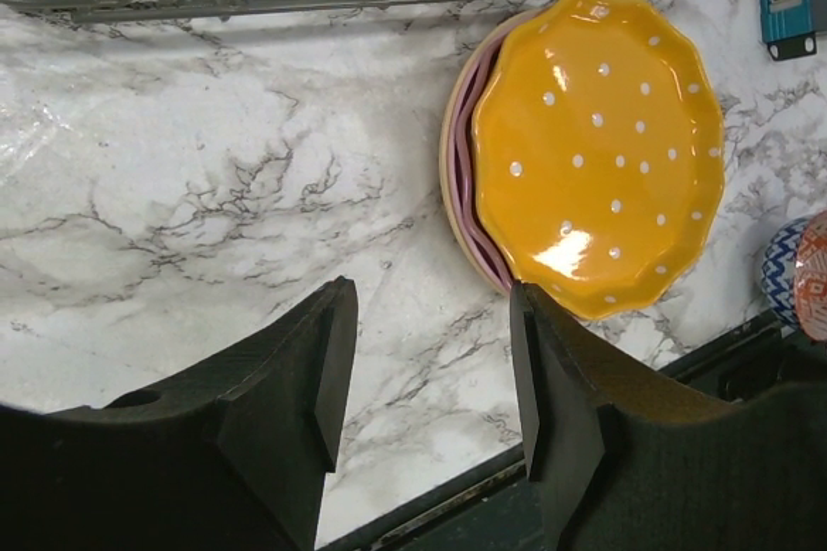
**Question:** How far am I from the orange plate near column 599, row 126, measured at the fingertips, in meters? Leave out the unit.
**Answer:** 0.23

